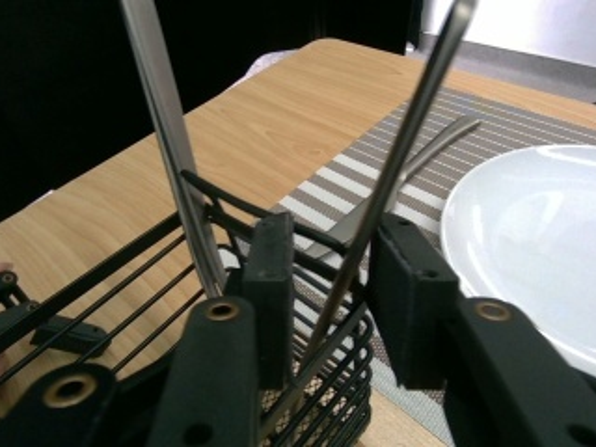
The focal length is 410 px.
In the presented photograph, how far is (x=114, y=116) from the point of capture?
1131 millimetres

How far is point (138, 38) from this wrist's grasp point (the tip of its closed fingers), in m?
0.096

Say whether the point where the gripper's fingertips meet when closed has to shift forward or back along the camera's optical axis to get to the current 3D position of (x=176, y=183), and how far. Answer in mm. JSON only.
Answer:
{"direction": "forward", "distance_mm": 30}

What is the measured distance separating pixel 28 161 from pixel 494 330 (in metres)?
1.213

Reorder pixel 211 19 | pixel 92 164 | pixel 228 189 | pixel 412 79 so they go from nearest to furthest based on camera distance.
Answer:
pixel 228 189 < pixel 412 79 < pixel 92 164 < pixel 211 19

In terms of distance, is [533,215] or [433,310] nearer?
[433,310]

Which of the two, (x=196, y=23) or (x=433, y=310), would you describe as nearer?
(x=433, y=310)

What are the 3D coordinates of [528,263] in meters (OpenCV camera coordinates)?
(0.146, 0.025, 0.255)

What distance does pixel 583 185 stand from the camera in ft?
0.955

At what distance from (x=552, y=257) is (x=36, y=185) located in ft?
3.881

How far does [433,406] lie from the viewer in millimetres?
208

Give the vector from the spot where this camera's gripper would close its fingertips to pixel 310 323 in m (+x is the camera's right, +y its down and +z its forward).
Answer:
(-0.001, 0.052, 0.132)

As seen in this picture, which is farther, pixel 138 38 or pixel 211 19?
pixel 211 19

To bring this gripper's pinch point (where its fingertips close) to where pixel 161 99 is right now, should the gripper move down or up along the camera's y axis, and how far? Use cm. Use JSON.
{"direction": "up", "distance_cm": 5.1}

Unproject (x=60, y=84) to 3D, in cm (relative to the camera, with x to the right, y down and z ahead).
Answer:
(-59.0, -34.5, 99.6)

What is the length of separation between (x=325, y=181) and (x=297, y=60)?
0.781 ft

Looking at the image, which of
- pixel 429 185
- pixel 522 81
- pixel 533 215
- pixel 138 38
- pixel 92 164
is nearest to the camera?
pixel 138 38

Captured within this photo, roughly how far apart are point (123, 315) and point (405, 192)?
224mm

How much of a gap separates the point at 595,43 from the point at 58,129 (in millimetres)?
1738

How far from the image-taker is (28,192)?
41.69 inches

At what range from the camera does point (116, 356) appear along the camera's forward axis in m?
0.253

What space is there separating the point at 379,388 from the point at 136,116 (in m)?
1.164

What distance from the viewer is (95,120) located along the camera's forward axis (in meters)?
1.099

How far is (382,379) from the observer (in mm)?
221

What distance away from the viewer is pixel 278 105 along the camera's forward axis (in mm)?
435

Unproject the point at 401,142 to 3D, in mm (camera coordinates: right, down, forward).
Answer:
(17, -14, 67)

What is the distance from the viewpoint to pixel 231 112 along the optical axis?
43.6 cm
